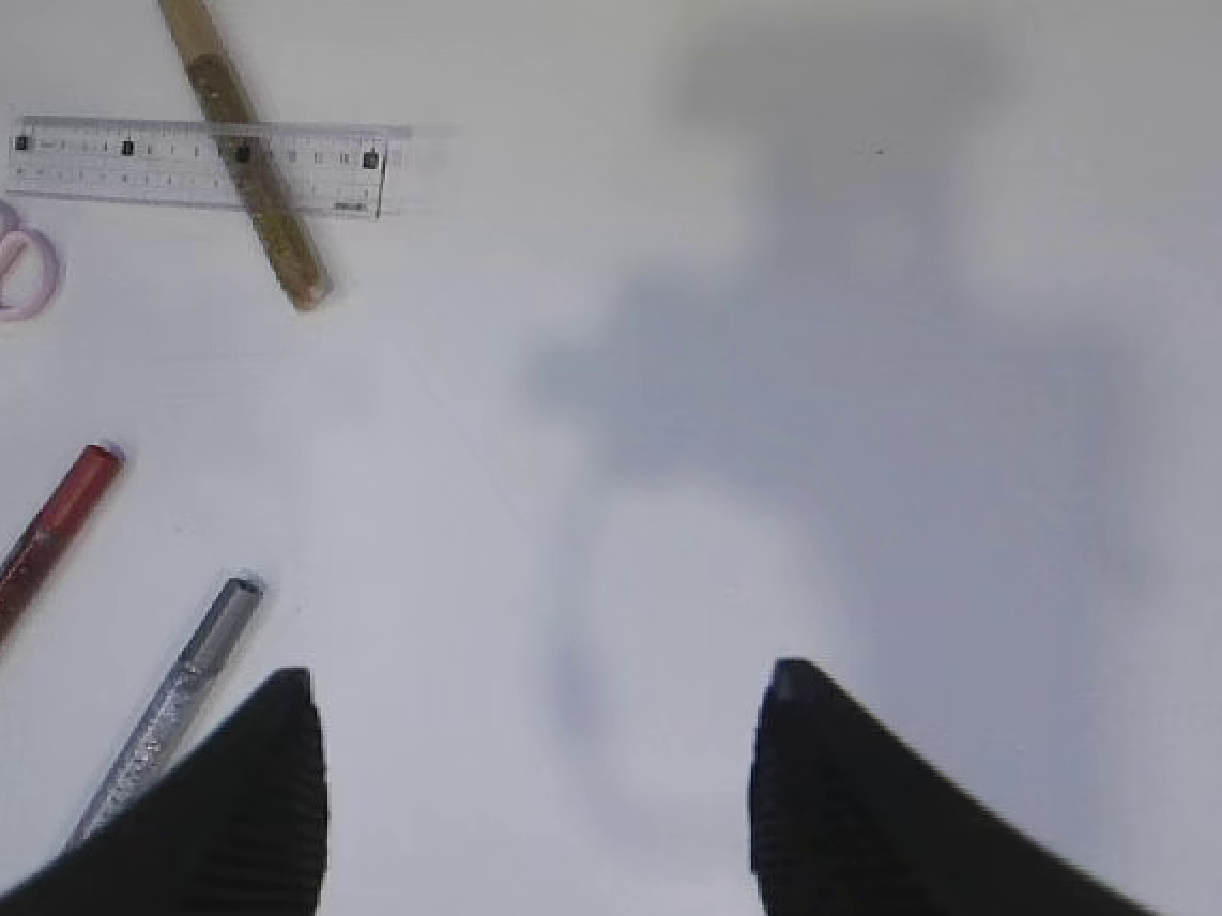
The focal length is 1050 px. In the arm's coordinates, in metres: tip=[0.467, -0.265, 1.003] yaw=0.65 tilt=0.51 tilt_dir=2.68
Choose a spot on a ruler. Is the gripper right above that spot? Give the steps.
Ruler: pixel (339, 170)
Where the gripper would land: (679, 568)
Offset right in the image ≈ -0.115 m
Offset up in the image ≈ 0.134 m
Image right, in the arm's axes = (cos(yaw), sin(yaw)) = (cos(0.65), sin(0.65)) = (0.796, 0.605)
Image up, in the arm's axes = (-sin(yaw), cos(yaw)) = (-0.605, 0.796)
Move = offset right × image right + offset up × image up = -0.115 × (0.796, 0.605) + 0.134 × (-0.605, 0.796) = (-0.173, 0.037) m
New position = tip + move = (0.467, -0.265) + (-0.173, 0.037) = (0.294, -0.228) m
Length of the move = √((-0.173)² + 0.037²) = 0.177 m
Lined up (within 0.02 m)? 0.177 ≥ 0.02, so no
